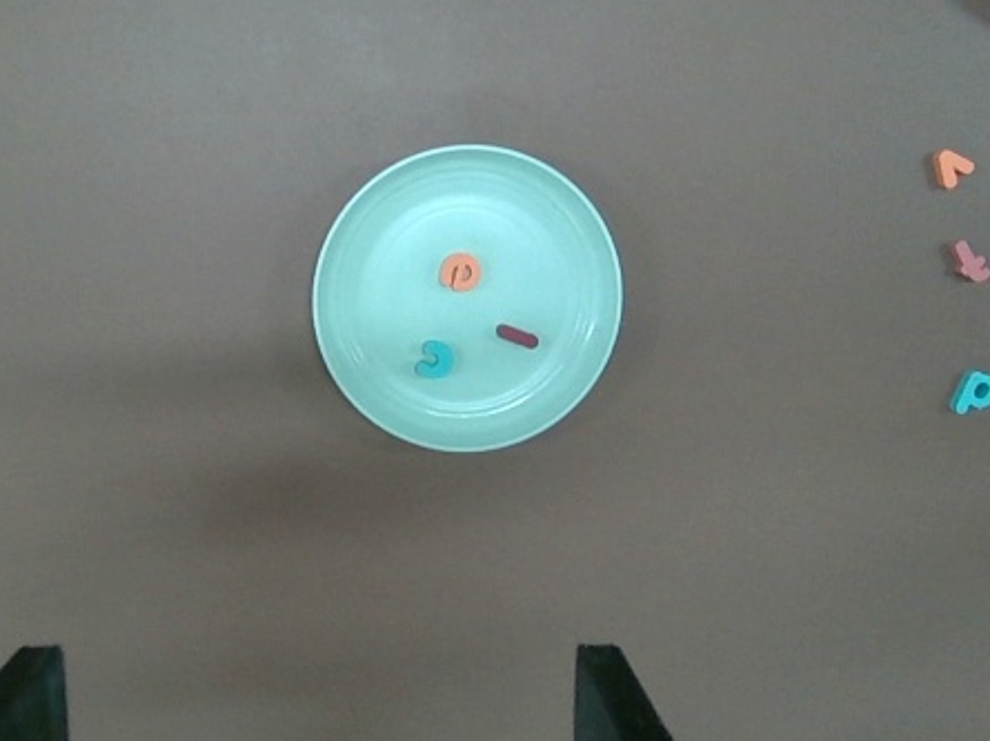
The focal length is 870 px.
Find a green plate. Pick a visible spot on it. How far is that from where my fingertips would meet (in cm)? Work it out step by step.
Where the fingertips would meet: at (324, 663), depth ≈ 16.4 cm
Green plate: at (488, 203), depth ≈ 55.5 cm
Forward = object depth − fingertip depth = 55.5 − 16.4 = 39.1 cm
Right of the fingertips ≈ 8.1 cm
Down from the fingertips ≈ -14.8 cm
Straight-line distance = √(forward² + right² + down²) = √(39.1² + 8.1² + (-14.8)²) = 42.6 cm
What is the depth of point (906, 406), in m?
0.601
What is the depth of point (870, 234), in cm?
57.8
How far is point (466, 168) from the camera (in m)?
0.543
